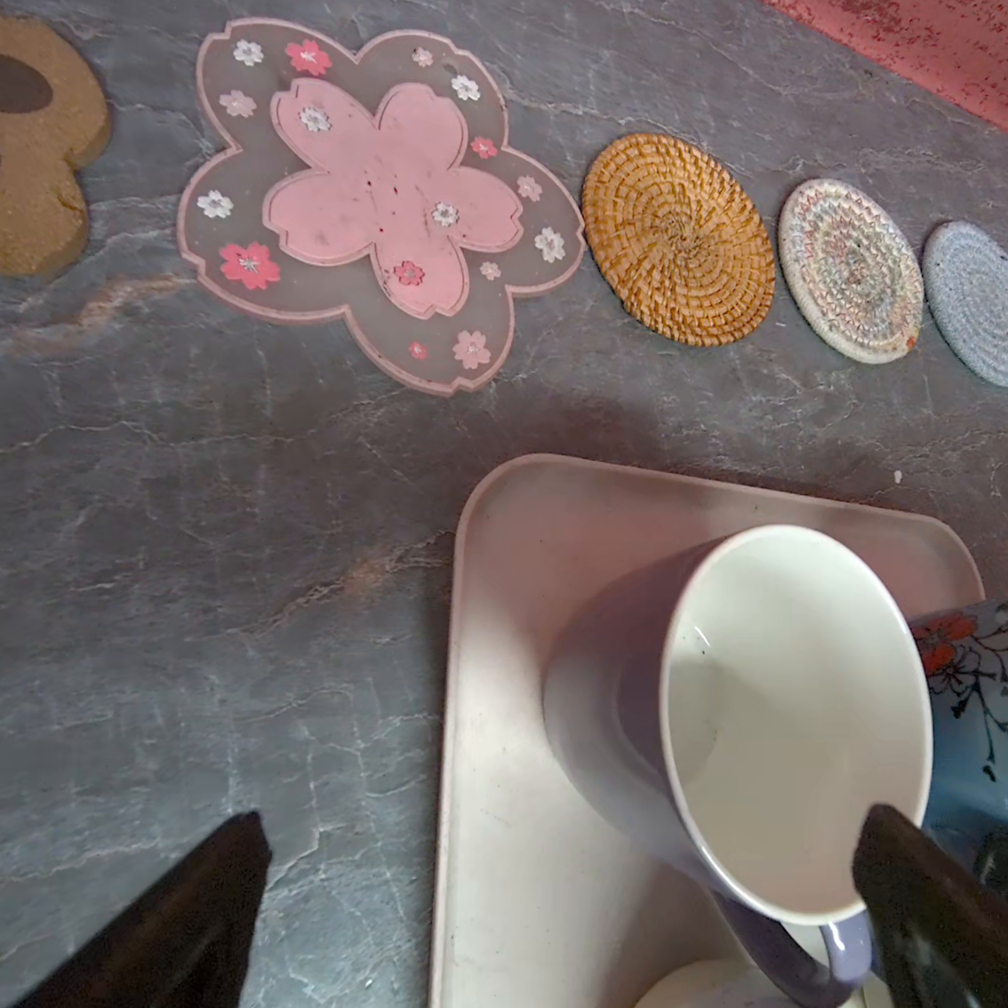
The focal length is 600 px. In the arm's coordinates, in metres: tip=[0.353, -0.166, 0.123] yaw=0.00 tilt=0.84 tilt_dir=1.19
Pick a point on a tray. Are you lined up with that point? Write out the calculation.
Tray: at (564, 921)
Where the gripper would land if lowered vertically: (419, 773)
Offset right in the image ≈ 0.050 m
Offset up in the image ≈ -0.044 m
Image right, in the arm's axes = (cos(yaw), sin(yaw)) = (cos(0.00), sin(0.00)) = (1.000, 0.000)
Image up, in the arm's axes = (-sin(yaw), cos(yaw)) = (0.000, 1.000)
Move = offset right · image right + offset up · image up = 0.050 · (1.000, 0.000) + (-0.044) · (0.000, 1.000) = (0.050, -0.044) m
Target = tip + move = (0.353, -0.166) + (0.050, -0.044) = (0.403, -0.210) m
Length of the move = √(0.050² + (-0.044)²) = 0.067 m
Lined up (within 0.02 m)? 0.067 ≥ 0.02, so no
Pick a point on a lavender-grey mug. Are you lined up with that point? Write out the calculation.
Lavender-grey mug: at (737, 695)
Where the gripper would land if lowered vertically: (419, 773)
Offset right in the image ≈ 0.112 m
Offset up in the image ≈ 0.022 m
Image right, in the arm's axes = (cos(yaw), sin(yaw)) = (cos(0.00), sin(0.00)) = (1.000, 0.000)
Image up, in the arm's axes = (-sin(yaw), cos(yaw)) = (0.000, 1.000)
Move = offset right · image right + offset up · image up = 0.112 · (1.000, 0.000) + 0.022 · (0.000, 1.000) = (0.112, 0.022) m
Target = tip + move = (0.353, -0.166) + (0.112, 0.022) = (0.465, -0.144) m
Length of the move = √(0.112² + 0.022²) = 0.114 m
Lined up (within 0.02 m)? 0.114 ≥ 0.02, so no
